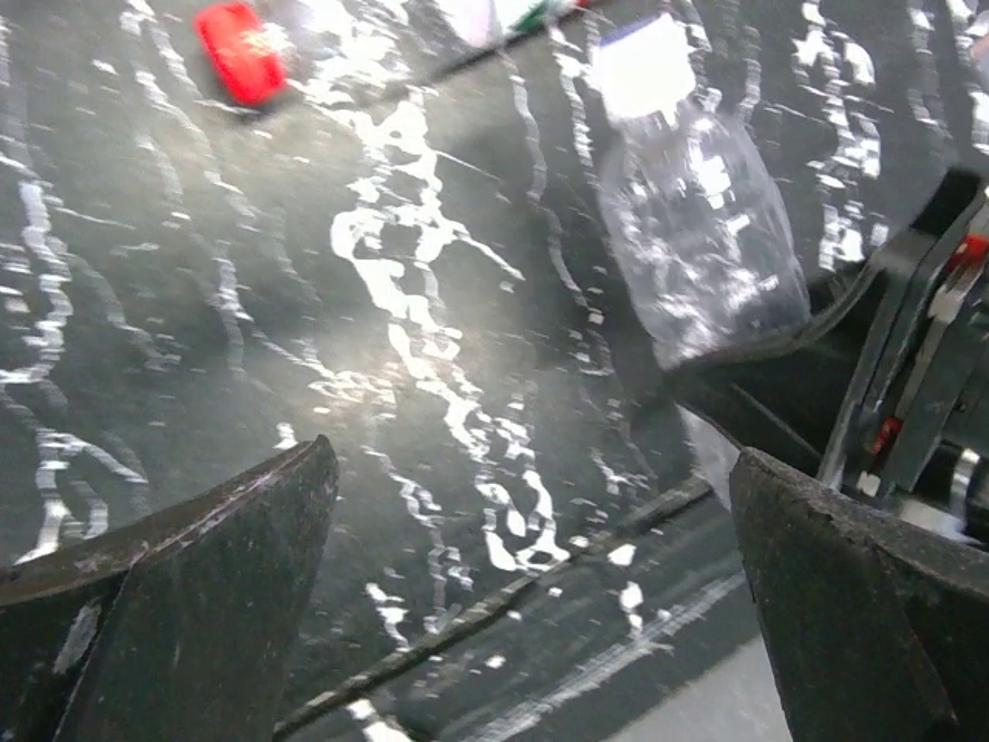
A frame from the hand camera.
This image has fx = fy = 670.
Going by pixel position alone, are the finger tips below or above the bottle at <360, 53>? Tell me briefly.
The finger tips appear below the bottle at <360, 53> in the image.
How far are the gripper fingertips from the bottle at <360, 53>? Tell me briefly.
About 0.223 metres straight-line.
